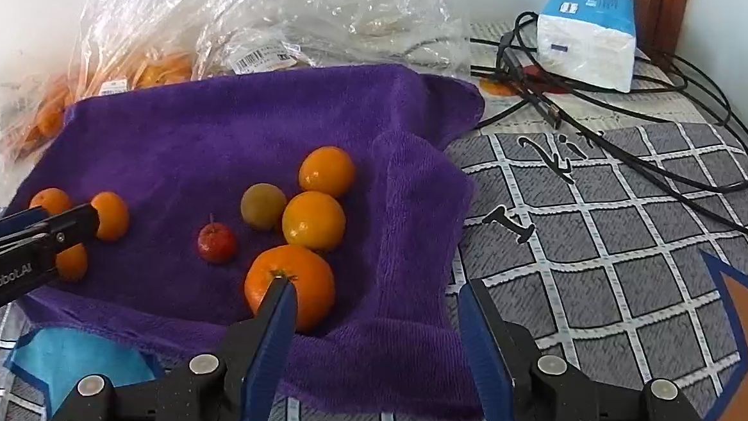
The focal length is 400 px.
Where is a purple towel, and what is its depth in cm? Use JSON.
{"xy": [182, 152], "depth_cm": 28.8}
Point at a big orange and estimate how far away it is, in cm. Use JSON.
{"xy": [300, 265], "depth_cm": 16.9}
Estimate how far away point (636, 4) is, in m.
0.388
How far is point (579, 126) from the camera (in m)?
0.262
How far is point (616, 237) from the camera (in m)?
0.195
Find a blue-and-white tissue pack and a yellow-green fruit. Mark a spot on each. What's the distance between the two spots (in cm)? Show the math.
Blue-and-white tissue pack: pixel (585, 27), depth ≈ 27.3 cm
Yellow-green fruit: pixel (265, 201), depth ≈ 21.7 cm
Gap across the image ≈ 27.2 cm
Depth gap = 27.3 - 21.7 = 5.6 cm
Total distance = sqrt(gap across the image^2 + depth gap^2) = sqrt(27.2^2 + 5.6^2) = 27.8 cm
